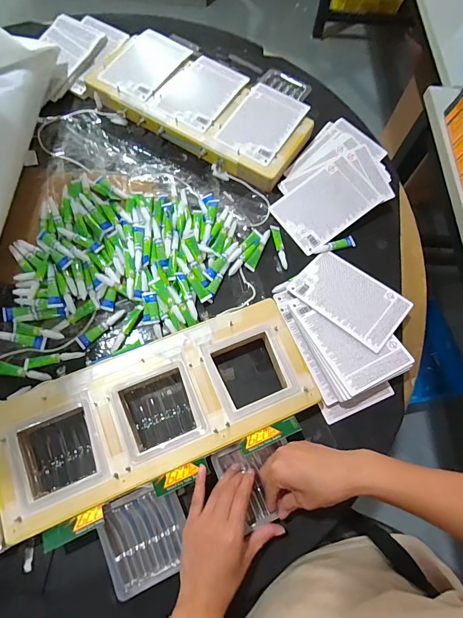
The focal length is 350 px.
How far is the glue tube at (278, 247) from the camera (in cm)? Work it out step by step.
Edge pixels: (273, 225), (285, 270)
Actual size: about 8.1 cm
Size in the image = sqrt((285 - 273)^2 + (270 - 225)^2) = 47 px
Distance from the camera = focal length * actual size / size in the image = 350 * 8.1 / 47 = 60.3 cm
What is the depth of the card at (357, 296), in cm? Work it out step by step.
Edge pixels: (305, 267), (395, 330)
Actual size: about 17.7 cm
Size in the image = sqrt((395 - 305)^2 + (330 - 267)^2) = 110 px
Distance from the camera = focal length * actual size / size in the image = 350 * 17.7 / 110 = 56.3 cm
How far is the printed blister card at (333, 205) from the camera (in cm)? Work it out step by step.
Edge pixels: (287, 233), (362, 176)
Actual size: about 16.8 cm
Size in the image = sqrt((362 - 287)^2 + (233 - 176)^2) = 94 px
Distance from the camera = focal length * actual size / size in the image = 350 * 16.8 / 94 = 62.6 cm
